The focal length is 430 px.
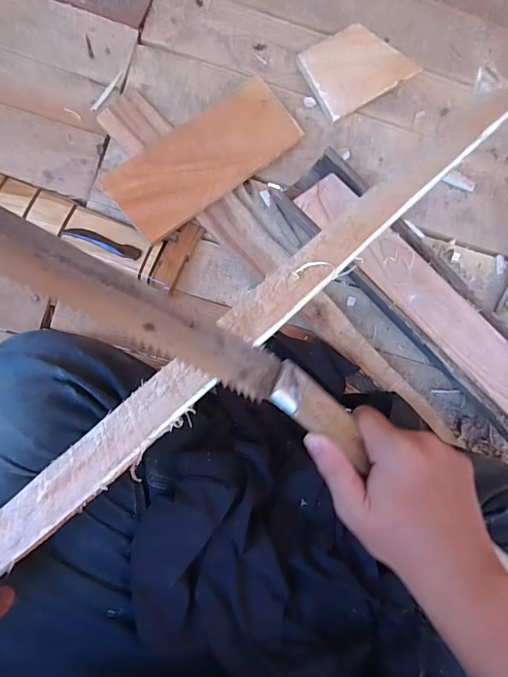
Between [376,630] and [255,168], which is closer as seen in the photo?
[376,630]

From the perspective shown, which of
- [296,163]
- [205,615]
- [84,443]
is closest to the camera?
[84,443]

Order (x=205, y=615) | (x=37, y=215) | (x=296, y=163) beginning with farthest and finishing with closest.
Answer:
1. (x=296, y=163)
2. (x=37, y=215)
3. (x=205, y=615)

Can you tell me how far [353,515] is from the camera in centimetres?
26.5

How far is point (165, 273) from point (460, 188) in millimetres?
405

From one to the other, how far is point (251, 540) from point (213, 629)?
0.071 metres

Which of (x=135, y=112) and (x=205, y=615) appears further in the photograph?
(x=135, y=112)

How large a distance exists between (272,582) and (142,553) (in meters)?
0.100

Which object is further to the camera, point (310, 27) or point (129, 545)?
point (310, 27)

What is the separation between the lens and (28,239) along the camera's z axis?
205mm

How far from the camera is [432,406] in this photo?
0.566 meters

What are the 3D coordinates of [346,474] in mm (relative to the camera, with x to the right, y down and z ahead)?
(56, 83, 266)

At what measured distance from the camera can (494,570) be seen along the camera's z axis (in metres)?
0.259

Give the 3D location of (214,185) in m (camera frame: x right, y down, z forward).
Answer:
(-0.048, -0.183, 0.516)

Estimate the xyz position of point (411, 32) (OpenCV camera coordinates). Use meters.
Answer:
(0.212, -0.415, 0.598)

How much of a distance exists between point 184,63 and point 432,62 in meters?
0.334

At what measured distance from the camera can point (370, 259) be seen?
50.8 centimetres

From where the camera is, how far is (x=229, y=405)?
15.05 inches

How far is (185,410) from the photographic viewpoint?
10.22 inches

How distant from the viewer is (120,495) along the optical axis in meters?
0.302

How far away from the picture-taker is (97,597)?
0.305m

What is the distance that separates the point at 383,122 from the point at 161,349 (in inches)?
20.08

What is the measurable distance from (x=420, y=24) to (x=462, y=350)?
449 mm
